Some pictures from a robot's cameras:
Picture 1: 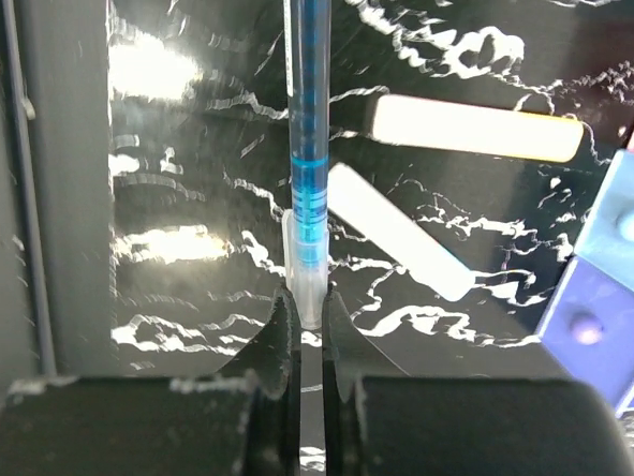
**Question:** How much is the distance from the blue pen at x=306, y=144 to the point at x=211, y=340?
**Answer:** 0.192 metres.

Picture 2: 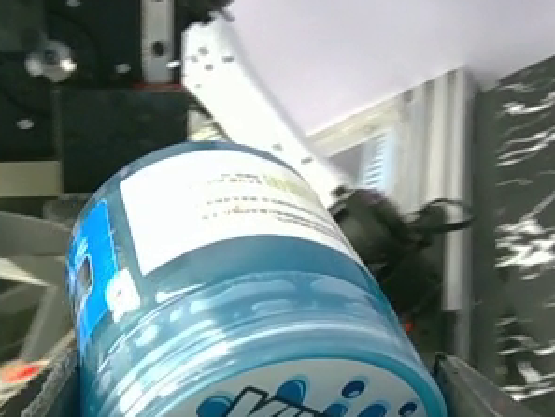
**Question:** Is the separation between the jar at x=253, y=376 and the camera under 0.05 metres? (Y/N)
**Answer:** N.

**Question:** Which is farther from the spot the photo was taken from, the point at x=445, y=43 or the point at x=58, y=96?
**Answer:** The point at x=445, y=43.

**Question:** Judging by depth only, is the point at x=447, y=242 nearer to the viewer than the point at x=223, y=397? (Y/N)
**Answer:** N.

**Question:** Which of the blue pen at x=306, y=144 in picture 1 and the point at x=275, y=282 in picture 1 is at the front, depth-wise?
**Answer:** The blue pen at x=306, y=144 in picture 1.

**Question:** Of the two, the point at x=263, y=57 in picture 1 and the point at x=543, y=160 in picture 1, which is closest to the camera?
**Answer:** The point at x=263, y=57 in picture 1.

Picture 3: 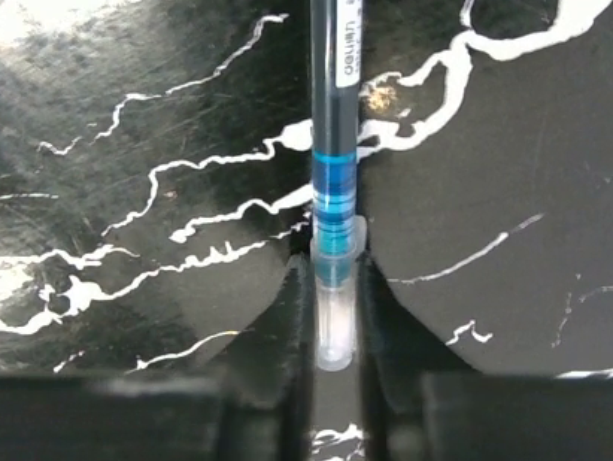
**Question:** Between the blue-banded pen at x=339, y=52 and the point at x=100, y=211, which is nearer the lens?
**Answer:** The blue-banded pen at x=339, y=52.

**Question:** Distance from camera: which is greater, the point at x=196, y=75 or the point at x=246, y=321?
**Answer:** The point at x=246, y=321.

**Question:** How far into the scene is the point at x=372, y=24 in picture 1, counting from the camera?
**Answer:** 0.202 metres.

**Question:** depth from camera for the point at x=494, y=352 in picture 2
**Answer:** 0.610 metres.

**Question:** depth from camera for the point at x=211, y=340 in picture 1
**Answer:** 0.264 metres.

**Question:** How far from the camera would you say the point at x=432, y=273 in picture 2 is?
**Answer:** 0.662 metres.

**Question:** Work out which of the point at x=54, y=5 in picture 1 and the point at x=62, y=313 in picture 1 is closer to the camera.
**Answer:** The point at x=54, y=5 in picture 1.

